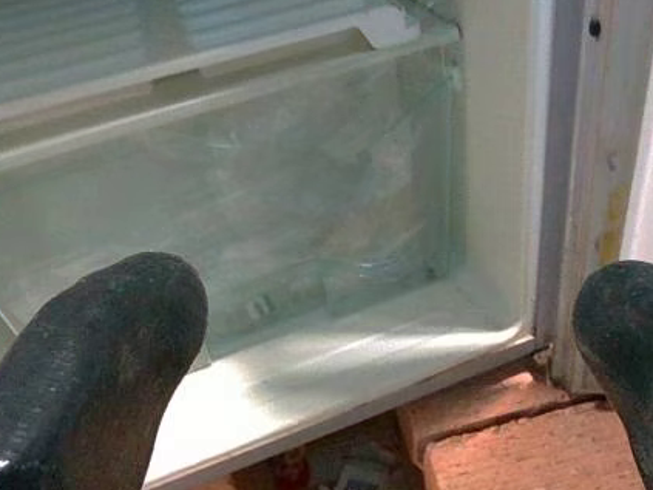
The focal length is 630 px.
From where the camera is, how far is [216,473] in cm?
48.3

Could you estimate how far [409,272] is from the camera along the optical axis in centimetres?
55.6

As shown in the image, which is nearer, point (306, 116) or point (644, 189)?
point (644, 189)

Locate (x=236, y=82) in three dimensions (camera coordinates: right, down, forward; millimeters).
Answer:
(-56, -102, 403)

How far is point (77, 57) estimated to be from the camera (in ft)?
1.39

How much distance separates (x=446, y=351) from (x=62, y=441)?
18.46 inches

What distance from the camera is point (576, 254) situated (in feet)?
1.35

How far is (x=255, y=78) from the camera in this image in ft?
1.32

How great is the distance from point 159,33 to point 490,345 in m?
0.34

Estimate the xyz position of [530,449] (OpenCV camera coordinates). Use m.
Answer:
(0.159, 0.159, 0.486)

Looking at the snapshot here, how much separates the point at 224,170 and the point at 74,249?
11.4cm

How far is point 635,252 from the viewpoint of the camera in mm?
375

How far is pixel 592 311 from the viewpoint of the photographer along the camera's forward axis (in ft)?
0.31

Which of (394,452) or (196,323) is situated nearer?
(196,323)

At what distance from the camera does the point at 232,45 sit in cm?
39.8

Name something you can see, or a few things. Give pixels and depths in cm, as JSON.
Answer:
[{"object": "crisper drawer", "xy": [192, 214], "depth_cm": 45.2}, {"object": "bricks", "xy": [533, 476], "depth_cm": 47.0}]

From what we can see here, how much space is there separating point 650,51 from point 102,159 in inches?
12.60
